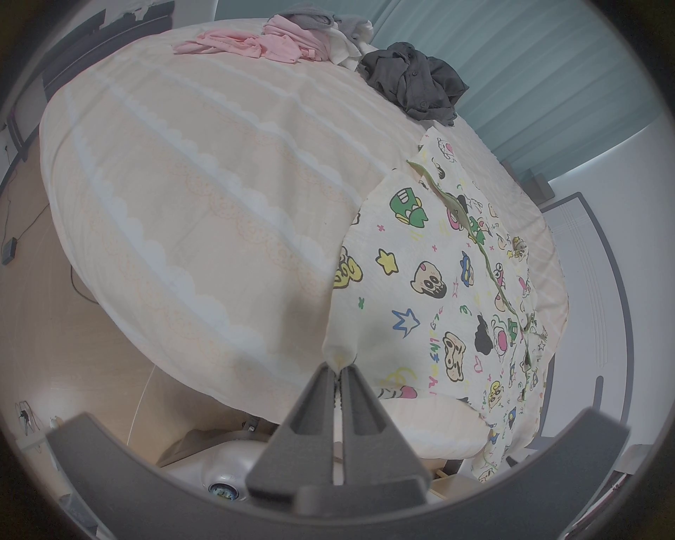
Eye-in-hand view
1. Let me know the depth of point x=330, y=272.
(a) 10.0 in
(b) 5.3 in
b
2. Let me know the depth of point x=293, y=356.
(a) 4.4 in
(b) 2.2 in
a
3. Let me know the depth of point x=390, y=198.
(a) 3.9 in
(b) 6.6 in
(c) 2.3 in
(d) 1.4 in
b
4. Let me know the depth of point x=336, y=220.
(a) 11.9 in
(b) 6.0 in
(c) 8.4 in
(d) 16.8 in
b
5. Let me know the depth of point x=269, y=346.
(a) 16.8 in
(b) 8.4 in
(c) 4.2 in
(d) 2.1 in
c
